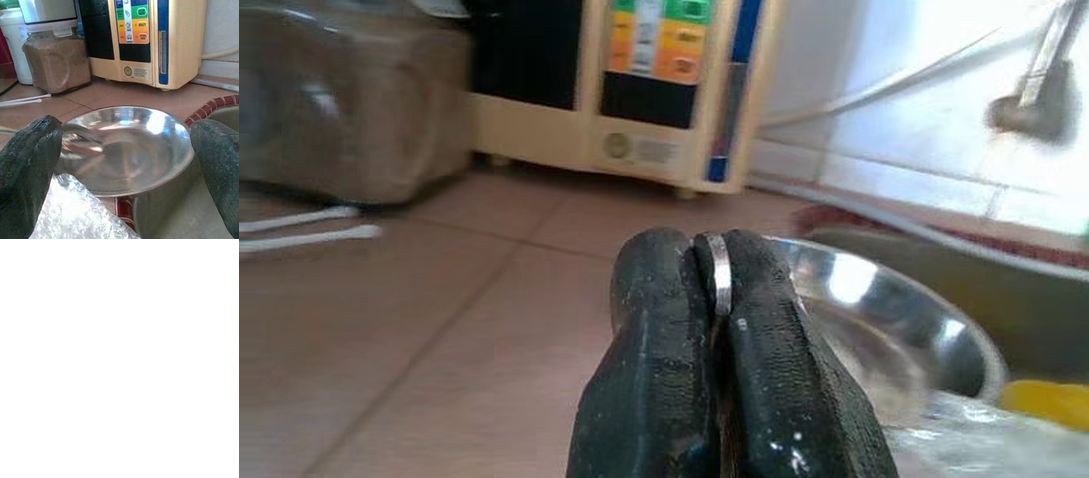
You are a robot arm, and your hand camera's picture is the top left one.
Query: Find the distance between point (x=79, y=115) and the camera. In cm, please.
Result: Estimated at 27.6 cm.
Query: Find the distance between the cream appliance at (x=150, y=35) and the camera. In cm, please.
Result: Estimated at 32.3 cm.
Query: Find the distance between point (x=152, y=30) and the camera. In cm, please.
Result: Estimated at 31.8 cm.
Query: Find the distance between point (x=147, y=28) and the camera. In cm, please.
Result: Estimated at 32.1 cm.
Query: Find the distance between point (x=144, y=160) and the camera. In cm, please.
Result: Estimated at 22.7 cm.
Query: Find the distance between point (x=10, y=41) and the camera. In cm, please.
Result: Estimated at 47.3 cm.
